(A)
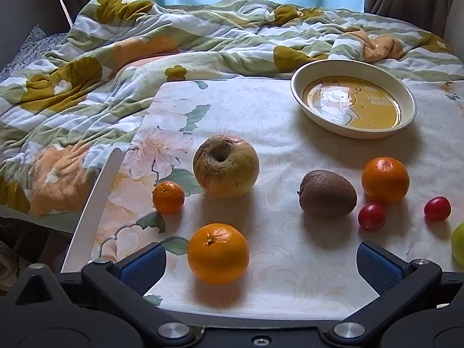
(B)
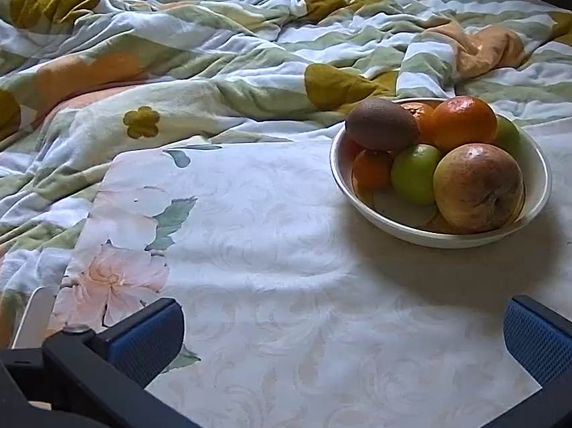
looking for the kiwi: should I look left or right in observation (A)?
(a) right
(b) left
a
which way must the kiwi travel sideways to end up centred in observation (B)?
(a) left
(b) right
a
